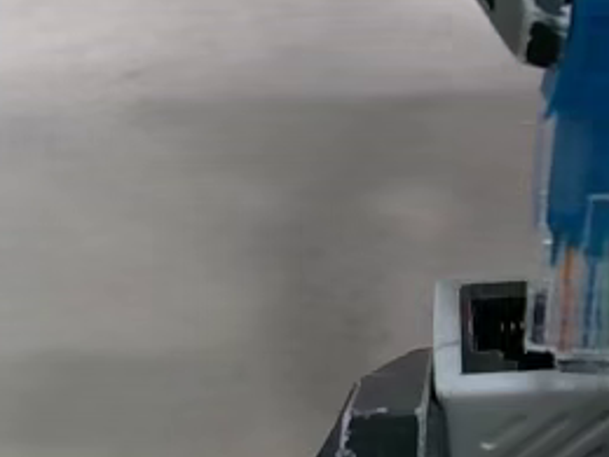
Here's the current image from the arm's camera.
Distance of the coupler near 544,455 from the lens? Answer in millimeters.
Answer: about 82 mm
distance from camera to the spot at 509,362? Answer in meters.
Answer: about 0.084 m
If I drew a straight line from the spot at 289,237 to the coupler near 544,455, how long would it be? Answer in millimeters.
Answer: about 69 mm
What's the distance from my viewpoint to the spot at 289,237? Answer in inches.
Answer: about 5.7 in
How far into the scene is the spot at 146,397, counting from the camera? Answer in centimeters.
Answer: about 11.8 cm
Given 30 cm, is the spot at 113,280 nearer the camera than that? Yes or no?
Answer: yes
